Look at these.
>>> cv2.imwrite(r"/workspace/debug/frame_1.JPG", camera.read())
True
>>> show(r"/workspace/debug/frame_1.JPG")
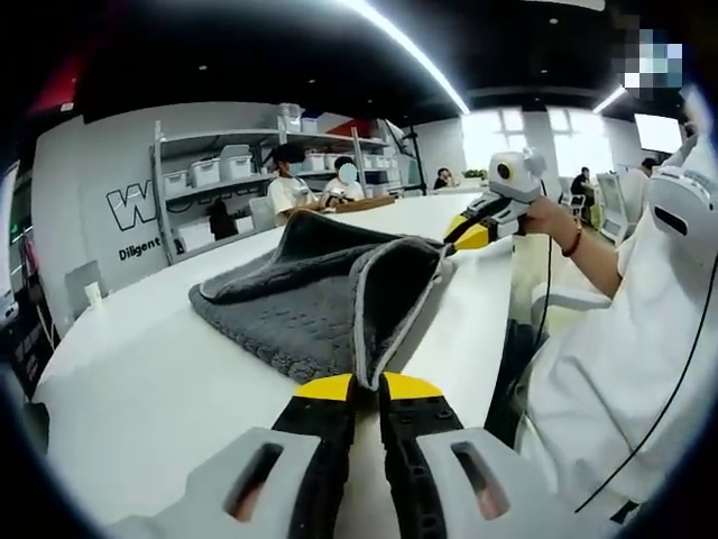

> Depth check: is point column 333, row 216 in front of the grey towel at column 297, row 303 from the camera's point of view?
No
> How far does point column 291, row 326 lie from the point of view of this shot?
Around 19.3 centimeters
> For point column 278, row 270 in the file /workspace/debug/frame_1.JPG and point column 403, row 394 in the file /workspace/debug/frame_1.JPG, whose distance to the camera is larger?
Point column 278, row 270 in the file /workspace/debug/frame_1.JPG
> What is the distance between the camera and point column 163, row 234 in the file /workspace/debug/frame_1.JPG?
Around 188.3 centimeters
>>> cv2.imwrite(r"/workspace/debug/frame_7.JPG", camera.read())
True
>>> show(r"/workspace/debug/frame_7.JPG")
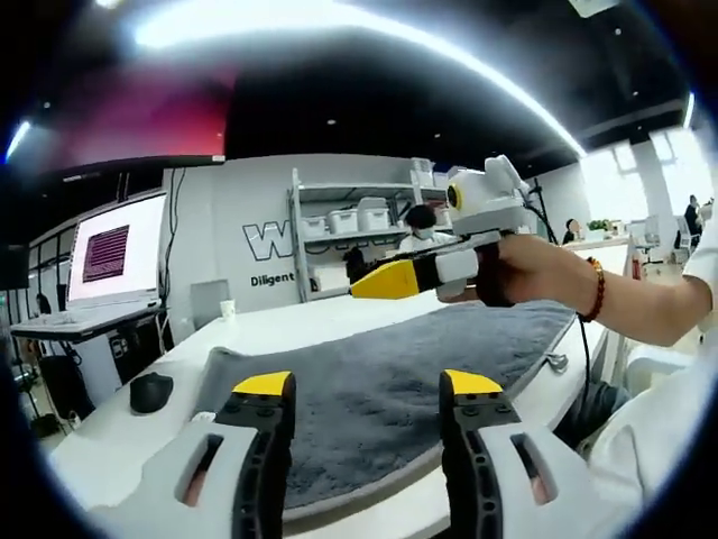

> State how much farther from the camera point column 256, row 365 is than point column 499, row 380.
Around 14.3 centimeters
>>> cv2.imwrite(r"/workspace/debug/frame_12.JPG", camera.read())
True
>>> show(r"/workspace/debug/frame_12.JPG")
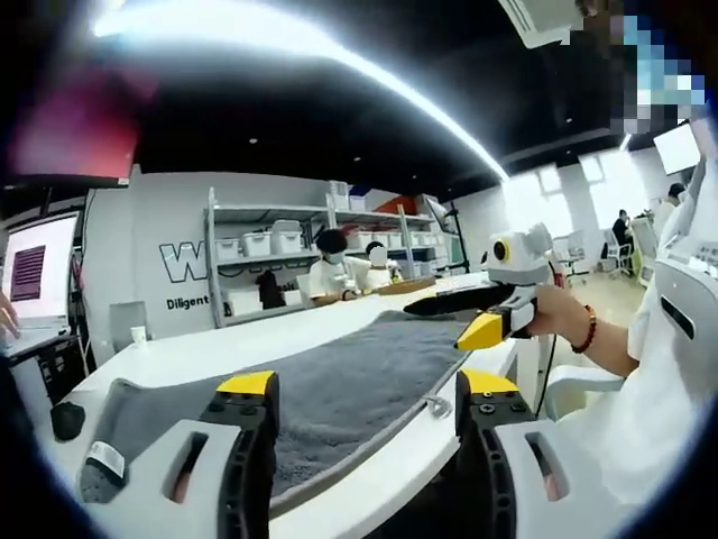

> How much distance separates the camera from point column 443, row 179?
Around 464.1 centimeters
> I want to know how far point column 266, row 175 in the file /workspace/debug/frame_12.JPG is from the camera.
Around 307.9 centimeters
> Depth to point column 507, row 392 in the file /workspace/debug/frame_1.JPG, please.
Around 22.5 centimeters
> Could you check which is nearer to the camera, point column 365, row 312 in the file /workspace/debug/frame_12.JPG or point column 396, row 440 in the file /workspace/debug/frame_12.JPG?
Point column 396, row 440 in the file /workspace/debug/frame_12.JPG
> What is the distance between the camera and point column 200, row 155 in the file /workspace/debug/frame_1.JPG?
Around 206.2 centimeters
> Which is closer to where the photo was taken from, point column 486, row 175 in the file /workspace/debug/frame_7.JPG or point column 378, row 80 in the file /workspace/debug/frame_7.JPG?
Point column 486, row 175 in the file /workspace/debug/frame_7.JPG
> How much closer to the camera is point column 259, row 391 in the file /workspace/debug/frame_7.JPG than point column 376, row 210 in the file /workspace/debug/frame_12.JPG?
439.2 centimeters
